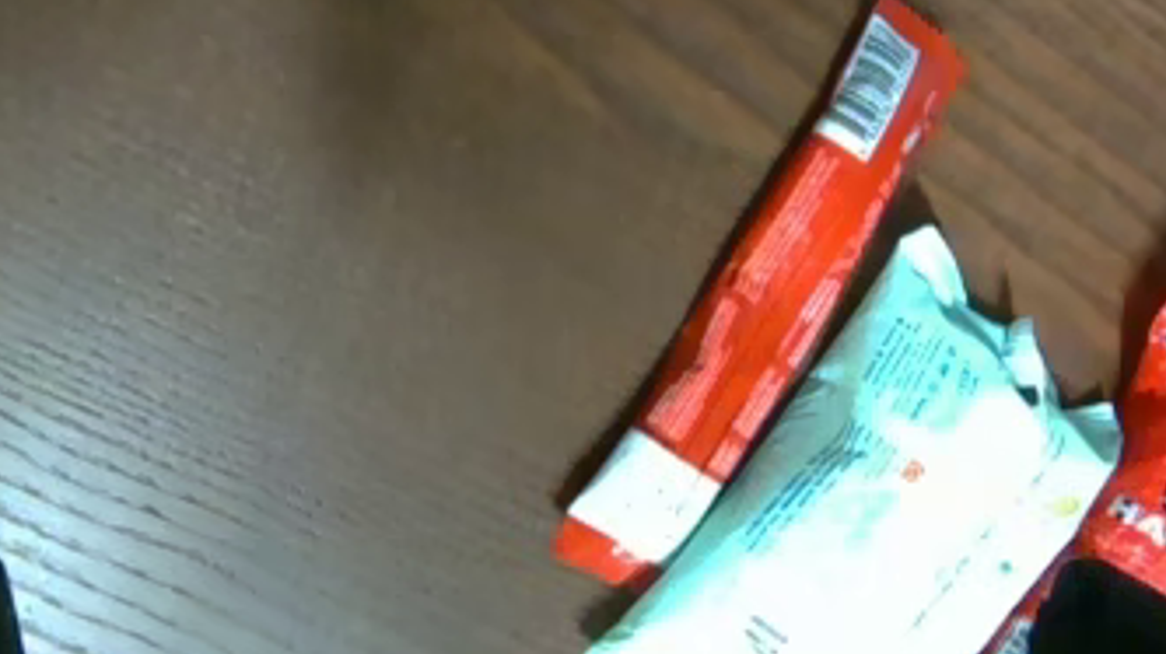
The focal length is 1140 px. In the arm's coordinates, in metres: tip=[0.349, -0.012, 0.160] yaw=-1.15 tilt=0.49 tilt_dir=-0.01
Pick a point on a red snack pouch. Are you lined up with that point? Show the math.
Red snack pouch: at (737, 358)
Spot straight below the gripper: (350, 354)
Gap right in the image ≈ 0.090 m
Gap up in the image ≈ -0.001 m
Image right, in the arm's axes = (cos(yaw), sin(yaw)) = (cos(-1.15), sin(-1.15)) = (0.408, -0.913)
Image up, in the arm's axes = (-sin(yaw), cos(yaw)) = (0.913, 0.408)
Move = gap right · image right + gap up · image up = 0.090 · (0.408, -0.913) + (-0.001) · (0.913, 0.408) = (0.036, -0.083) m
Target = tip + move = (0.349, -0.012) + (0.036, -0.083) = (0.385, -0.095) m
Length of the move = √(0.036² + (-0.083)²) = 0.090 m
Lined up (within 0.02 m)? 0.090 ≥ 0.02, so no
